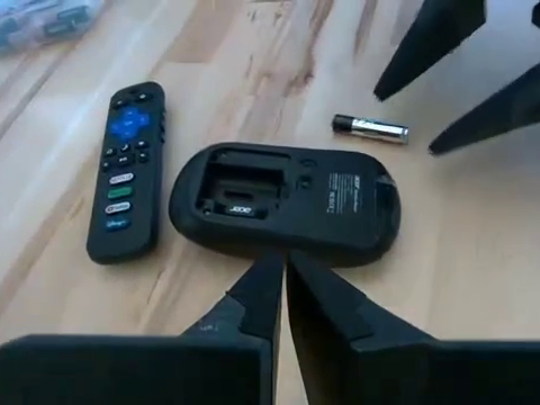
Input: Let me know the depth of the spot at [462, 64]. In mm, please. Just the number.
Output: 246
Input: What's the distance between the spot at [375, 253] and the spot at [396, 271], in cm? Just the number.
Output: 2
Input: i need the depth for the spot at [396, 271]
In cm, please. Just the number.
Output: 18
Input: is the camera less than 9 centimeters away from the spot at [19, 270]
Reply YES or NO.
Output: NO.
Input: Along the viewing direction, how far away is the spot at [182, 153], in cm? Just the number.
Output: 24
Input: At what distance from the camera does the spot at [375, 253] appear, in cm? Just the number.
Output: 17
